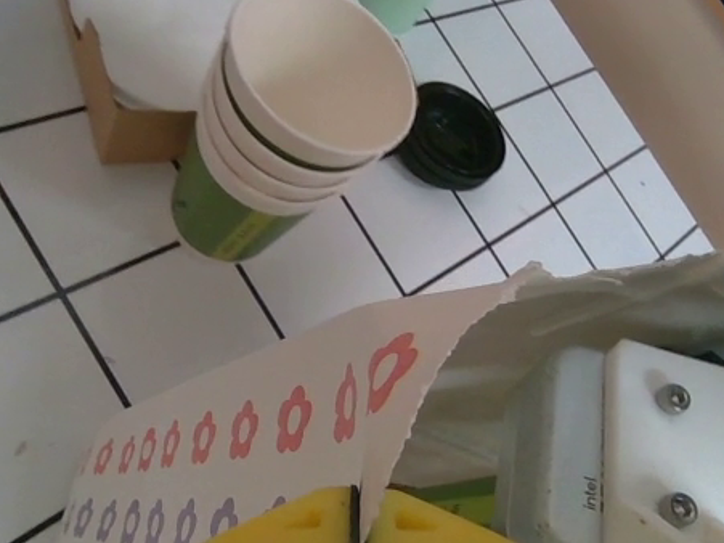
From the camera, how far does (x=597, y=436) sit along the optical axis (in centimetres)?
11.3

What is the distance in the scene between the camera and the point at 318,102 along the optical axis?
1.021ft

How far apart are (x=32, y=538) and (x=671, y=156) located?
0.718 metres

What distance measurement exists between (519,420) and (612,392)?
2.2 centimetres

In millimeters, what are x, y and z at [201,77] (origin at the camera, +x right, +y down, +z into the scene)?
(-94, -113, 371)

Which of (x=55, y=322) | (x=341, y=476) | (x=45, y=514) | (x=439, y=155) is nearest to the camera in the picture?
(x=341, y=476)

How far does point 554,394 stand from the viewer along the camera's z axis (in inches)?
4.65

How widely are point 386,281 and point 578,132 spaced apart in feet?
1.008

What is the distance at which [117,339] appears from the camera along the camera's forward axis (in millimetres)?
341

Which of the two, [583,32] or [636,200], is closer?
[636,200]

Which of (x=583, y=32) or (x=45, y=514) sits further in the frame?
(x=583, y=32)

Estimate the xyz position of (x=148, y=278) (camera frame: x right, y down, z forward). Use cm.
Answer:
(-12.2, 0.4, 36.2)

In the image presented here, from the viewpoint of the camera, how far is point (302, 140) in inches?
9.89

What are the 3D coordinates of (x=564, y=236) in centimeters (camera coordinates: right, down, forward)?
(17.7, -3.0, 56.1)

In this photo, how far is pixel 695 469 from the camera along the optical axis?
0.110m

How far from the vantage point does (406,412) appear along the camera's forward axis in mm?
95

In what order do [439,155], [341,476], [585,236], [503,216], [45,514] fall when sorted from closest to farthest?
[341,476] → [45,514] → [439,155] → [503,216] → [585,236]

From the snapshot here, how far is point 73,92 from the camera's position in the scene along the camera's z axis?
0.382m

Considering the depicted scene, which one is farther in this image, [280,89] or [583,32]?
[583,32]

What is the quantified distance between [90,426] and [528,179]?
0.411m

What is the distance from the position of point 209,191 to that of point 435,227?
220 mm

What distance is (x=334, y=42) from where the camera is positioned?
0.300 metres

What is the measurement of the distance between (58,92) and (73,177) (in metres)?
0.057
